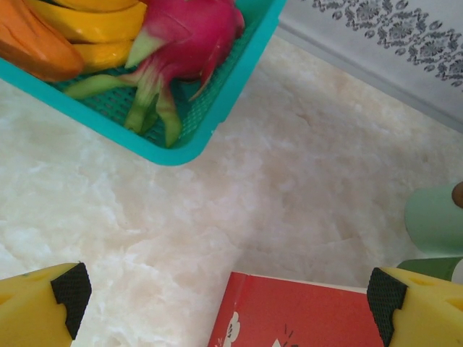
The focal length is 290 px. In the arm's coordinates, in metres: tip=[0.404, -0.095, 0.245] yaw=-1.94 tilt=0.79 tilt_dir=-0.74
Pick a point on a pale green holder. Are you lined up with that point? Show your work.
Pale green holder: pixel (432, 216)
Spot straight below the gripper: (154, 261)
Offset right in the picture: about 0.359 m
Offset up in the picture: about 0.057 m
Picture right, in the arm's axes = (cos(yaw), sin(yaw)) = (cos(-1.94), sin(-1.94)) = (-0.361, -0.933)
Picture up, in the arm's axes = (-sin(yaw), cos(yaw)) = (0.933, -0.361)
Move = offset right * picture right + offset up * picture up = 0.359 * (-0.361, -0.933) + 0.057 * (0.933, -0.361) = (-0.076, -0.356) m
Target = tip + move = (0.404, -0.095) + (-0.076, -0.356) = (0.328, -0.451) m
Distance to move = sqrt((-0.076)^2 + (-0.356)^2) = 0.364 m
Lined up (within 0.02 m)? 0.364 >= 0.02, so no
